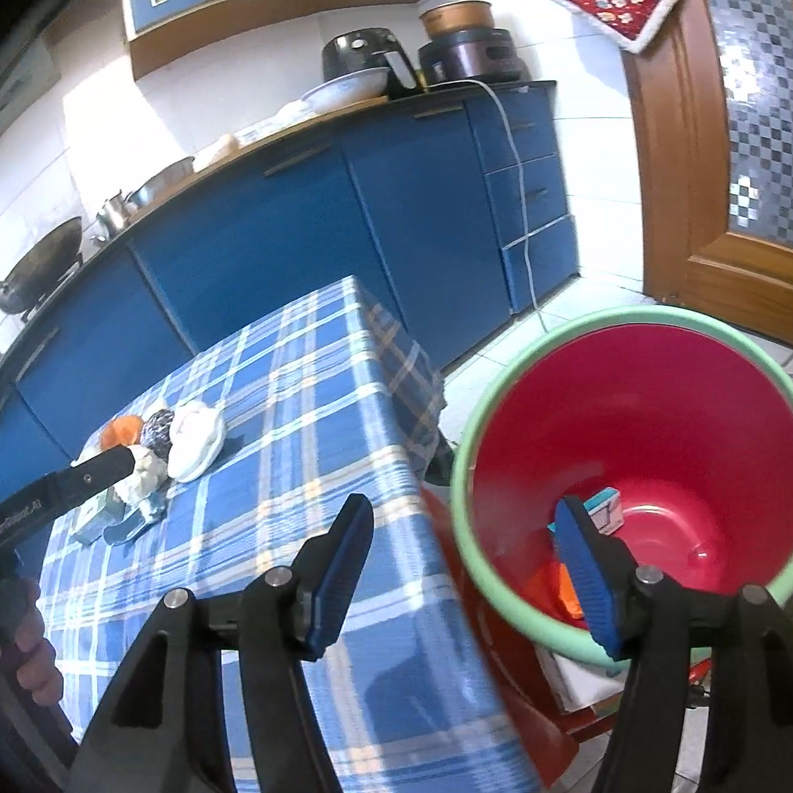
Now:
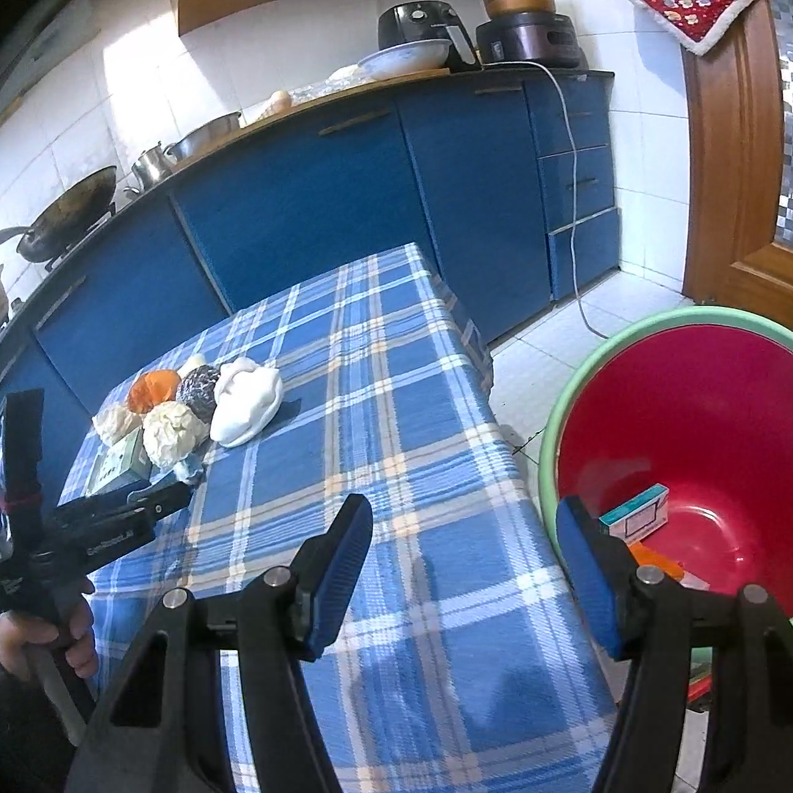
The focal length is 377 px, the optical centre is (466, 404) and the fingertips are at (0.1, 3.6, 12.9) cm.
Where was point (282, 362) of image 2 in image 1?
[230, 402]
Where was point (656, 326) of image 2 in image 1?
[576, 331]
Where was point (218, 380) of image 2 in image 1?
[173, 423]
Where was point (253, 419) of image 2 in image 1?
[201, 457]
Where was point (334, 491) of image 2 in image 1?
[264, 515]
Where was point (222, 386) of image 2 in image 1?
[176, 428]
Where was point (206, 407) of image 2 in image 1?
[165, 448]
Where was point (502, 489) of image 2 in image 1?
[398, 505]
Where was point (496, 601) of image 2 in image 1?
[387, 607]
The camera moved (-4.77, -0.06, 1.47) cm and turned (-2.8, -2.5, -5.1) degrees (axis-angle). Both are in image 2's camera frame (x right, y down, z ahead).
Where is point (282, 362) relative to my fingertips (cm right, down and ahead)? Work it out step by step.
In image 1: (230, 402)
Lens distortion: too large to triangulate
Depth: about 30.4 cm
Right of the camera: about -16.4 cm
Down from the camera: about -3.8 cm
From the fingertips = (right, down, depth) - fingertips = (-16.4, -3.8, 30.4) - (0.1, 3.6, 12.9) = (-16.5, -7.4, 17.5) cm
Between the fingers? no
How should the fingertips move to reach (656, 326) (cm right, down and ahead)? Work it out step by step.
In image 1: (576, 331)
Lens distortion: too large to triangulate
Depth: about 26.2 cm
Right of the camera: about 14.7 cm
Down from the camera: about -6.1 cm
From the fingertips = (right, down, depth) - fingertips = (14.7, -6.1, 26.2) - (0.1, 3.6, 12.9) = (14.6, -9.7, 13.3) cm
Between the fingers? no
